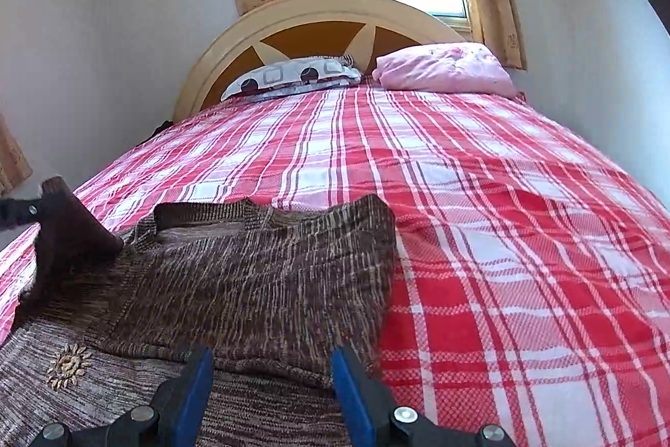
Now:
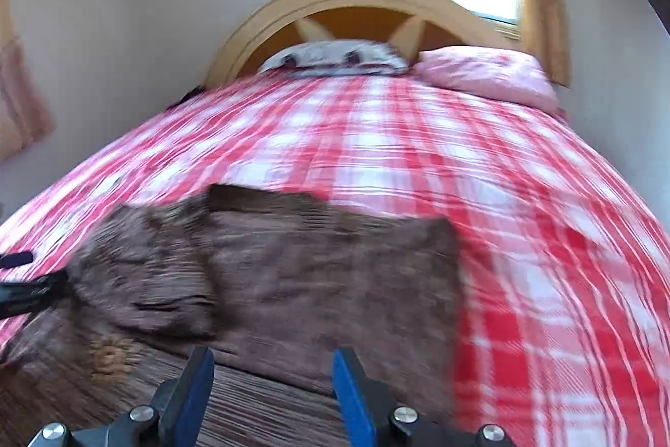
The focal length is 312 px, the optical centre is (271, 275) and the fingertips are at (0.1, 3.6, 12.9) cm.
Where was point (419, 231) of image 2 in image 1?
[348, 214]
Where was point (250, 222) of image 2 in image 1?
[197, 234]
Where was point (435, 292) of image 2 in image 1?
[362, 267]
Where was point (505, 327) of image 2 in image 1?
[447, 291]
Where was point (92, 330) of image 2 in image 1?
[54, 344]
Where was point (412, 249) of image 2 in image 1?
[340, 232]
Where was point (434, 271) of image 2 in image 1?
[363, 248]
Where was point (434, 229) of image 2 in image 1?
[361, 209]
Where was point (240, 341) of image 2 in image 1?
[176, 336]
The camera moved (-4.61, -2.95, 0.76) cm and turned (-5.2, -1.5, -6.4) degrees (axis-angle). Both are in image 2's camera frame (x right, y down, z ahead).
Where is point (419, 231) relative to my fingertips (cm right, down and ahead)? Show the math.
In image 1: (348, 214)
Lens distortion: too large to triangulate
Estimated depth ≈ 24.1 cm
Right of the camera ≈ 12.5 cm
Down from the camera ≈ -3.7 cm
From the fingertips = (right, down, depth) - fingertips = (12.5, -3.7, 24.1) - (0.1, 3.6, 12.9) = (12.4, -7.3, 11.2) cm
If I closed now, would that point be between the fingertips? no
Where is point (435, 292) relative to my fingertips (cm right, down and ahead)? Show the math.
In image 1: (362, 267)
Lens distortion: too large to triangulate
Estimated depth ≈ 19.9 cm
Right of the camera ≈ 11.6 cm
Down from the camera ≈ 1.2 cm
From the fingertips = (right, down, depth) - fingertips = (11.6, 1.2, 19.9) - (0.1, 3.6, 12.9) = (11.5, -2.4, 7.0) cm
If I closed now, would that point be between the fingertips? no
